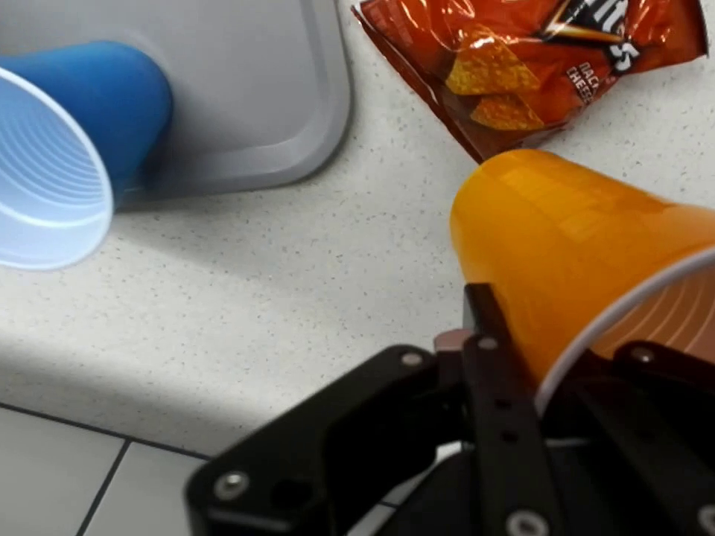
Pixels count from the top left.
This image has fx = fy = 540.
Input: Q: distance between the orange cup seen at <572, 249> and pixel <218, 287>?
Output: 313mm
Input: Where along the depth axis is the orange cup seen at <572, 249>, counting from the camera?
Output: 128mm
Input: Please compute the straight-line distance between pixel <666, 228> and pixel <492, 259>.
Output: 54mm
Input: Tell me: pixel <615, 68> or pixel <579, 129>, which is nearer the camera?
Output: pixel <615, 68>
